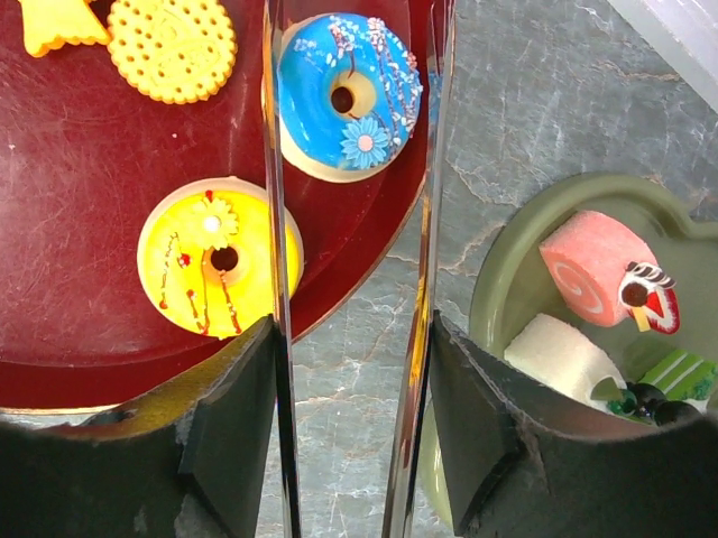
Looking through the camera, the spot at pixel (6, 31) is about 0.180 meters away.
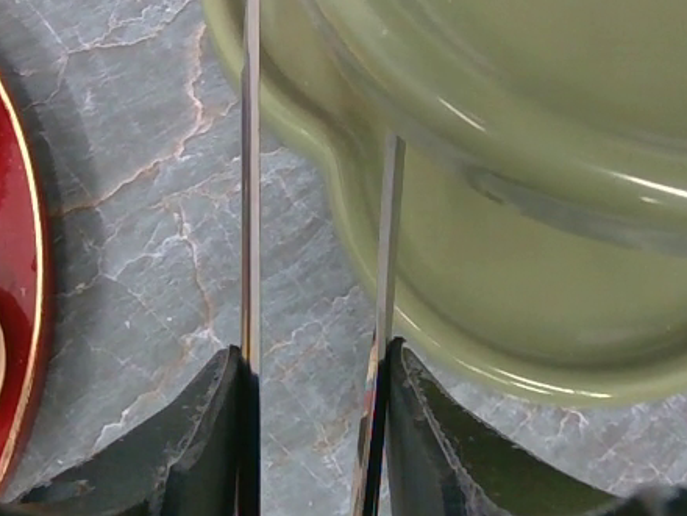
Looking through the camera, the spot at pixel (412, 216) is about 0.221 meters away.
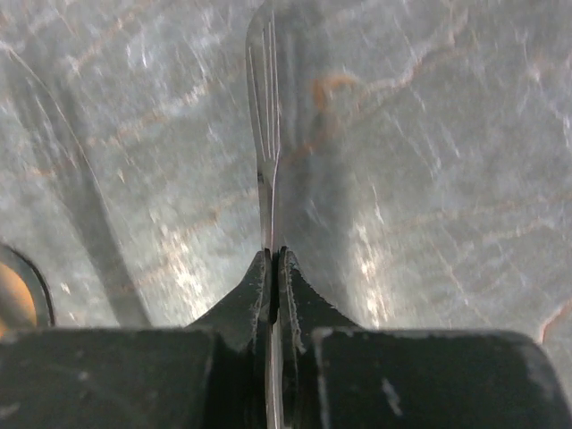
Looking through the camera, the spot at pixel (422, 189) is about 0.157 meters away.
